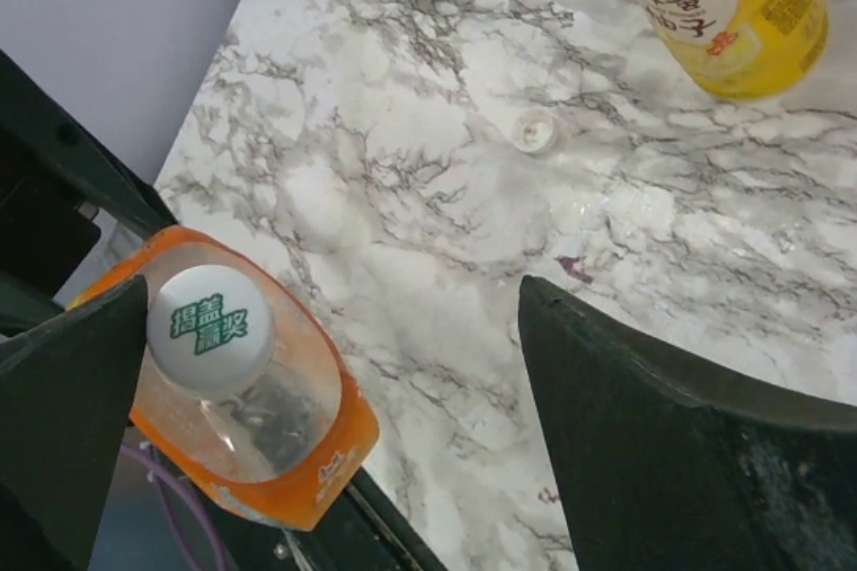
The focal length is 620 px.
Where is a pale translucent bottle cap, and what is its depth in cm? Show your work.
Pixel: (209, 325)
Opposite edges: (211, 265), (211, 397)
Span in the image = 397 - 265 = 132 px
Actual span ≈ 3.1 cm
Depth = focal length · actual span / span in the image = 620 · 3.1 / 132 = 14.6 cm
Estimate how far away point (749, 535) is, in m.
0.062
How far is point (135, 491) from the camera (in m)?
0.634
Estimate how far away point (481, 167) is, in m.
0.445
